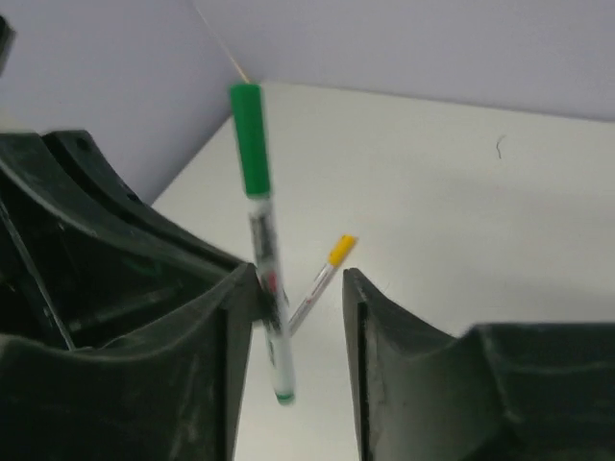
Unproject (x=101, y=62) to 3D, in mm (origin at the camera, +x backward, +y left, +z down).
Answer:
(-586, 335, -259)

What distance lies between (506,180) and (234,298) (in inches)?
14.88

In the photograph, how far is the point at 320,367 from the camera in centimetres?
37.1

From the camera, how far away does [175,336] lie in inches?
3.12

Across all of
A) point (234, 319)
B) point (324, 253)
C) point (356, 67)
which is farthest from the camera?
point (356, 67)

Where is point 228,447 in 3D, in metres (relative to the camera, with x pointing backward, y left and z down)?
(-0.087, 0.020, 0.051)

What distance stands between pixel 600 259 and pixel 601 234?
0.03 meters

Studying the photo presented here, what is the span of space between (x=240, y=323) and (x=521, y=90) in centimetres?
45.2

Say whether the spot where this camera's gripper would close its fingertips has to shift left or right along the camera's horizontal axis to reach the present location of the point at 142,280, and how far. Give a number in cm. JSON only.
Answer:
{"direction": "left", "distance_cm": 6.7}

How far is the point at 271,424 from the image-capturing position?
1.180ft

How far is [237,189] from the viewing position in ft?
1.90

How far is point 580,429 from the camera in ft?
0.10

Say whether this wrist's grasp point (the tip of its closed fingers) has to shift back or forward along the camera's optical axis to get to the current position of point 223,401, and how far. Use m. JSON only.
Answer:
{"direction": "back", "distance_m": 0.070}

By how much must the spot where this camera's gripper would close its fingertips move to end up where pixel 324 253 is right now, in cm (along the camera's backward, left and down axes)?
(-29.7, -1.4, 1.3)

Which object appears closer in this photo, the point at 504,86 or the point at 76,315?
the point at 76,315

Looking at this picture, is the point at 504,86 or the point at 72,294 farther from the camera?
the point at 504,86

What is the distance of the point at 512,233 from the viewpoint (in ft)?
1.20

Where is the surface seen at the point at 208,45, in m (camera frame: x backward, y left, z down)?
(-0.702, 0.200, -0.341)

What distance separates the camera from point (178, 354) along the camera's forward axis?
64 mm

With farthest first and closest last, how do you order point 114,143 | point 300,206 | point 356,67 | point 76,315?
point 114,143 → point 356,67 → point 300,206 → point 76,315

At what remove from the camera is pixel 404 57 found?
1.584 feet

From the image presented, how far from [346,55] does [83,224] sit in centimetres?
49.3

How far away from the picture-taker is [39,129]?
55.7 centimetres

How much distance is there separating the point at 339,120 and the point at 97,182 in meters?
0.46

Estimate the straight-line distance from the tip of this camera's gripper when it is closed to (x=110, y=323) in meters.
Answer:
0.08

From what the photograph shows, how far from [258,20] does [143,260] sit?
56.3 centimetres

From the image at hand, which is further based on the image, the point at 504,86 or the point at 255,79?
the point at 255,79
